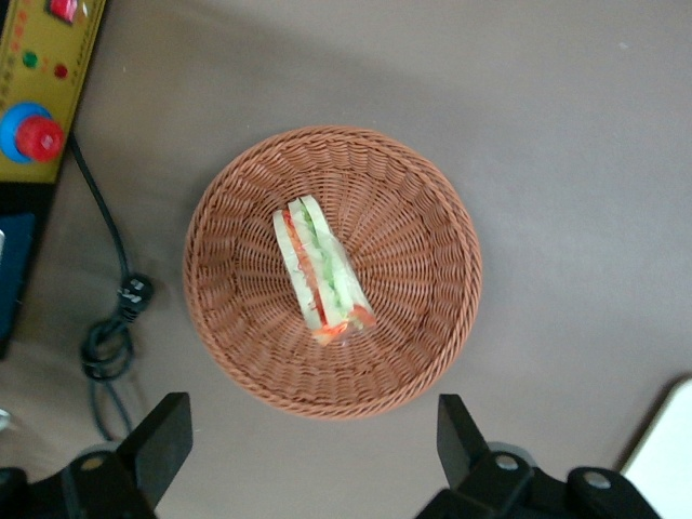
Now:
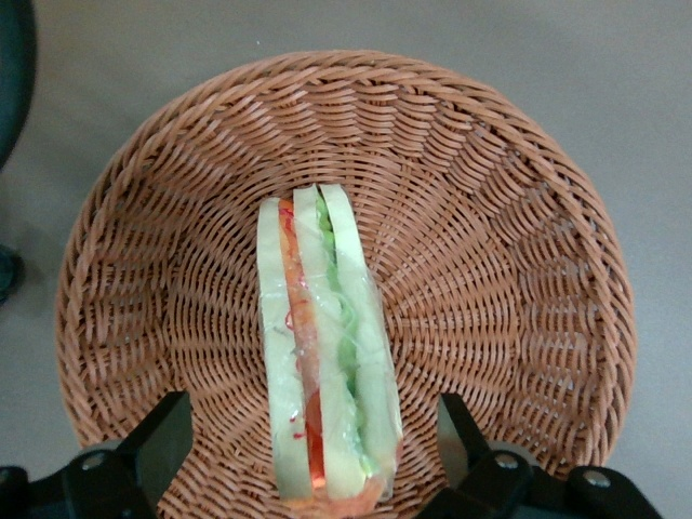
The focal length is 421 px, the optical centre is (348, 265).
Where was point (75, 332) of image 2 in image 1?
[198, 303]
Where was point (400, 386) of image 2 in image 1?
[372, 293]
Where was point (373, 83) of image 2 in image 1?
[312, 142]
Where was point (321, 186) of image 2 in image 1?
[301, 198]
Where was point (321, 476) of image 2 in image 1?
[326, 322]
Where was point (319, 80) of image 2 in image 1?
[286, 147]
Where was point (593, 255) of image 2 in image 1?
[441, 199]
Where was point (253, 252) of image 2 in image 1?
[275, 241]
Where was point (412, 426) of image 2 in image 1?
[382, 312]
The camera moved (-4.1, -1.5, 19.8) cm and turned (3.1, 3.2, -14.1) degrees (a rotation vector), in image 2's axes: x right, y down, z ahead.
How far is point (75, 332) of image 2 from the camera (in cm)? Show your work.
Match in image 1: (198, 303)
Lens distortion: small
With the camera's turn undone = (198, 303) rotated by (-3.1, -3.2, 14.1) degrees = (163, 285)
Shift in x = 163 - 75 = 88 px
Pixels from centre = 163 - 348 = -185 px
Depth = (focal length * move right - pixels from centre * move ahead) / shift = (421 * (-4.1) - (-185) * 19.8) / 88 = (-1726.1 - (-3663)) / 88 = 1936.9 / 88 = 22.0 cm
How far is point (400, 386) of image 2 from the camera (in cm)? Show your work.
Match in image 1: (372, 293)
Lens distortion: small
With the camera's turn undone = (372, 293) rotated by (-3.1, -3.2, 14.1) degrees = (338, 318)
Shift in y = 318 - 386 = -68 px
Pixels from centre = 318 - 265 = 53 px
Depth = (focal length * move down - pixels from centre * move ahead) / shift = (421 * (-1.5) - 53 * 19.8) / (-68) = (-631.5 - 1049.4) / (-68) = -1680.9 / (-68) = 24.7 cm
